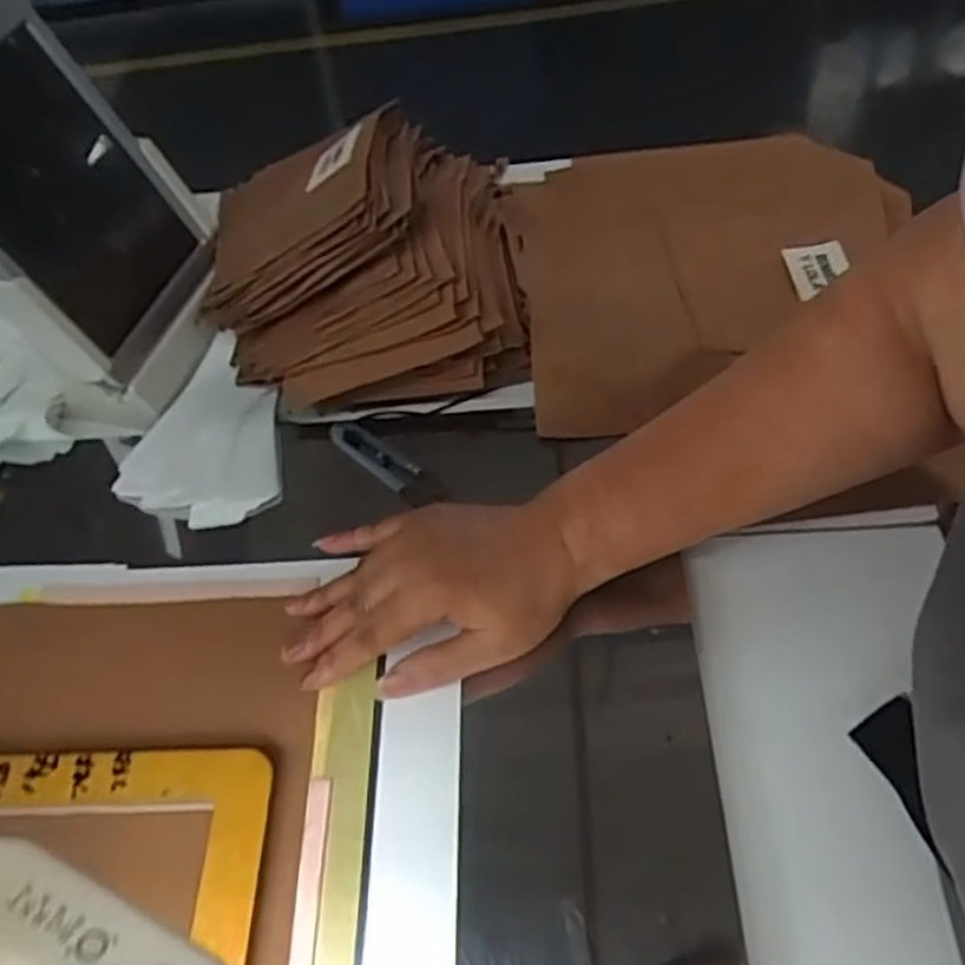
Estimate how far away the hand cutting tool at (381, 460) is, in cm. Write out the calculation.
Edge pixels: (335, 423), (434, 503)
Physical size parallel to the image plane ~ 8.1 cm
Size in pixels = sqrt((434 - 335)**2 + (503 - 423)**2) = 127 px
Focal length ~ 820 px
Depth = focal length * physical size / size in pixels = 820 * 8.1 / 127 = 52.3 cm
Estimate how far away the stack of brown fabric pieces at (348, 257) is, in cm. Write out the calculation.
Edge pixels: (205, 298), (525, 298)
Physical size parallel to the image plane ~ 23.2 cm
Size in pixels = 525 - 205 = 320 px
Depth = focal length * physical size / size in pixels = 820 * 23.2 / 320 = 59.5 cm
